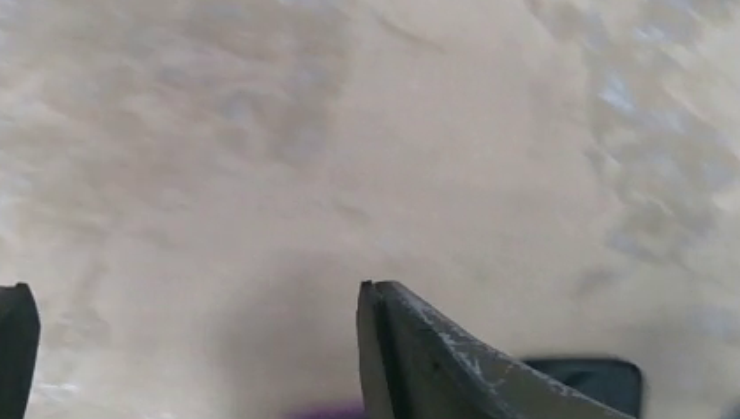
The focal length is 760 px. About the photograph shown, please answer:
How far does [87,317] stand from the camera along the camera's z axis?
28.3 centimetres

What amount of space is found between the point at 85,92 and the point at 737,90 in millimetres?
324

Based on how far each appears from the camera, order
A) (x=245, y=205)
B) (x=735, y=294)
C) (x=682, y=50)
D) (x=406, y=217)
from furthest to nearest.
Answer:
(x=735, y=294) → (x=682, y=50) → (x=406, y=217) → (x=245, y=205)

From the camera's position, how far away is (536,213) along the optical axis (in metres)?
0.37

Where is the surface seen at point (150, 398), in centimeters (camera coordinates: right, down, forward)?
(-8.9, 7.6, 29.8)

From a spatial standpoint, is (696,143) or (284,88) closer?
(284,88)

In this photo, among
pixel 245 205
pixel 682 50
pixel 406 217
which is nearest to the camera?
pixel 245 205

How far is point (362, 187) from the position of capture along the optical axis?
329 mm

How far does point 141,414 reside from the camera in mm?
297

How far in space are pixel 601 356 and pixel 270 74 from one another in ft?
0.69

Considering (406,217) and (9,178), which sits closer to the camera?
(9,178)

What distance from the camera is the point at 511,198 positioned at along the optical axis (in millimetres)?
363

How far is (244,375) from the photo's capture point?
315 mm

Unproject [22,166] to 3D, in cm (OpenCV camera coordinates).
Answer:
(-13.0, -1.6, 26.6)

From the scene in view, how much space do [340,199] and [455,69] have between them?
78mm

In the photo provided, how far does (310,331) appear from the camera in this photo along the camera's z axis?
326 millimetres

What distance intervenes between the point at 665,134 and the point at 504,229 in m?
0.10

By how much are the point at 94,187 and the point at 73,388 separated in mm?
79

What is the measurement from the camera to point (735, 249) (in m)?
0.42

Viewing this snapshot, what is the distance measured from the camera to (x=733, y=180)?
0.42 m

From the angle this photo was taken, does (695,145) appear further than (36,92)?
Yes

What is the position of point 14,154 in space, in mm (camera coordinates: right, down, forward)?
(-133, -20, 265)

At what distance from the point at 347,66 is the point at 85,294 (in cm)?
14.3
